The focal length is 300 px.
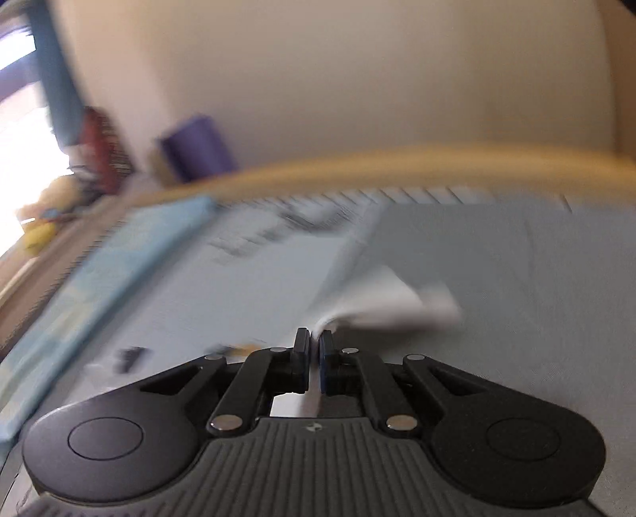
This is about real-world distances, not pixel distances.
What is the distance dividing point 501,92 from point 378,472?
32.30 inches

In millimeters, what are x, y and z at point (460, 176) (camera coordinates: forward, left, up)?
(336, -185, 115)

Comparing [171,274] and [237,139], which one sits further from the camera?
[237,139]

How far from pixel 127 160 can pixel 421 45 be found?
114.5 cm

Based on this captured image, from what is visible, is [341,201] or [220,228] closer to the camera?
[341,201]

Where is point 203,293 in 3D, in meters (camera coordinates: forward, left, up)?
(0.384, 0.152, -0.036)

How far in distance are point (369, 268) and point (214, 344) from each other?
0.601 ft

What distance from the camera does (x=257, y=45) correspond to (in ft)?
2.40

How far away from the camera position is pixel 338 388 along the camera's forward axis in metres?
0.09

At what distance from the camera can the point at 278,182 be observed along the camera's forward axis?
0.53 m

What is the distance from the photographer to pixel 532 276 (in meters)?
0.21

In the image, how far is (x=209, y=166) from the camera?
103.1 centimetres

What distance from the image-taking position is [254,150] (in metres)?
1.02

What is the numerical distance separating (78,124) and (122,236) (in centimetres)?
87.8

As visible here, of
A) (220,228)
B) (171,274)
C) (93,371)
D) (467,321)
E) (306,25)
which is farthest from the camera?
(306,25)

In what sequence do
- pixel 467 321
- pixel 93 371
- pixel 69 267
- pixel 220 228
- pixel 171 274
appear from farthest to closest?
pixel 69 267 → pixel 220 228 → pixel 171 274 → pixel 93 371 → pixel 467 321

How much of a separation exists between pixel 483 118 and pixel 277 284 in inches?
26.79

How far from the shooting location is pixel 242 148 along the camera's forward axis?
3.416 ft

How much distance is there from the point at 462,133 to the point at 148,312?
32.24 inches

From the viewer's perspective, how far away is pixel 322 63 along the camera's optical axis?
70.4 centimetres

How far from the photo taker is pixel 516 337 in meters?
0.18

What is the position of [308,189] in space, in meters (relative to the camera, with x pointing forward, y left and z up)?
(0.501, 0.012, 0.134)

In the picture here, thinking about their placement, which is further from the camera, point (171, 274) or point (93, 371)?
point (171, 274)
